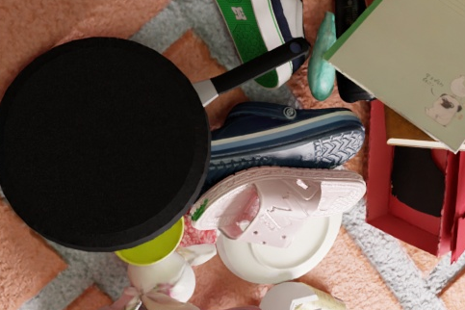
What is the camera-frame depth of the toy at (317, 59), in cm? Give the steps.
Opposite edges: (325, 12), (323, 100)
True size across the line of sight ≈ 10.3 cm
Apparent size = √((325 - 323)² + (100 - 12)²) = 88 px
Focal length ≈ 880 px
Depth = focal length · true size / apparent size = 880 · 10.3 / 88 = 103.0 cm
